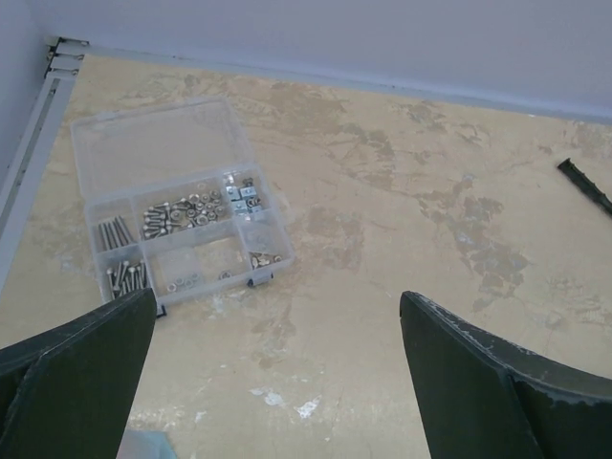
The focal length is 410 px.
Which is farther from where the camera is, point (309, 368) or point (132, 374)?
point (309, 368)

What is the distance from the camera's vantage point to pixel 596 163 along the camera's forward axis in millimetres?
649

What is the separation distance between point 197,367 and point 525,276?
0.419m

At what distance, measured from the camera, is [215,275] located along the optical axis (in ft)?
1.479

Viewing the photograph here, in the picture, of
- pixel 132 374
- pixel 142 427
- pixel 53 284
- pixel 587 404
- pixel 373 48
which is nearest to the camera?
pixel 587 404

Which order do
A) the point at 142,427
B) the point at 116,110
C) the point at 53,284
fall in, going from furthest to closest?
the point at 116,110
the point at 53,284
the point at 142,427

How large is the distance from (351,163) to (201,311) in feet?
0.920

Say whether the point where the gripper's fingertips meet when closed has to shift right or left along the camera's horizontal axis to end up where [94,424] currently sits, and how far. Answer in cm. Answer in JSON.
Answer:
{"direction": "left", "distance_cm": 4.3}

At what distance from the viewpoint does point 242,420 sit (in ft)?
1.315

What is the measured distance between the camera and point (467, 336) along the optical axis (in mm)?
102

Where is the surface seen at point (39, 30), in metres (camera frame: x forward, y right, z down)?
(0.570, -0.377, -0.282)

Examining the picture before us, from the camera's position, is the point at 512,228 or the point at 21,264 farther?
the point at 512,228

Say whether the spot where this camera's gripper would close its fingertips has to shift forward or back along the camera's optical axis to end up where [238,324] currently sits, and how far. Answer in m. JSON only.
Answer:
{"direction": "forward", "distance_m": 0.293}

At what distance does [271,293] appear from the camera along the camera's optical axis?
1.520 ft

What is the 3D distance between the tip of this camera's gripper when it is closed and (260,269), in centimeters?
28.8

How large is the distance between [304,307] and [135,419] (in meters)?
0.202

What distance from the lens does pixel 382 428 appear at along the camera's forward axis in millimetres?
420

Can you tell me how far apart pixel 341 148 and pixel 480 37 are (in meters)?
0.255

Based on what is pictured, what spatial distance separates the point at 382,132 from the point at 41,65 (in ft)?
1.637

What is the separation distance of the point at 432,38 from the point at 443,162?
0.579 ft

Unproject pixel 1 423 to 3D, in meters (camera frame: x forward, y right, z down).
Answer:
(0.069, -0.053, 0.033)

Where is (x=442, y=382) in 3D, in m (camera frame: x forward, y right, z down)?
(0.107, 0.036, 0.040)

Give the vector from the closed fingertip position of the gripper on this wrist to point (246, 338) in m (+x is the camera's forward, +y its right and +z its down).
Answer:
(0.289, -0.053, 0.090)

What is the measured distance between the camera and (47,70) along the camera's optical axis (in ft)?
1.884

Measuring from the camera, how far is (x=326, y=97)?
61.4cm

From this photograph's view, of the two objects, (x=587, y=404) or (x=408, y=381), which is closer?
(x=587, y=404)

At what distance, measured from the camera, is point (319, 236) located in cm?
50.6
